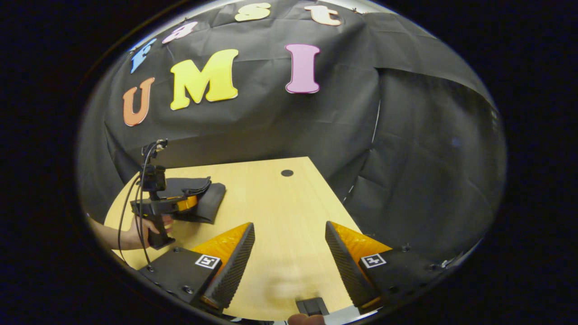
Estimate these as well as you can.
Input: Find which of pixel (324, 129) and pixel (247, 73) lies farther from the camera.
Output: pixel (324, 129)
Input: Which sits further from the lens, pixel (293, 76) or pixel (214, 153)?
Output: pixel (214, 153)
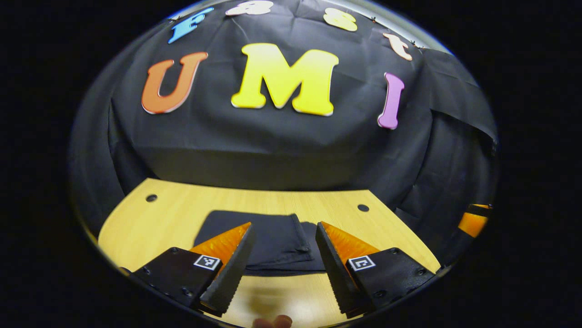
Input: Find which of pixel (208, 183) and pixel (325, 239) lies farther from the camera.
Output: pixel (208, 183)
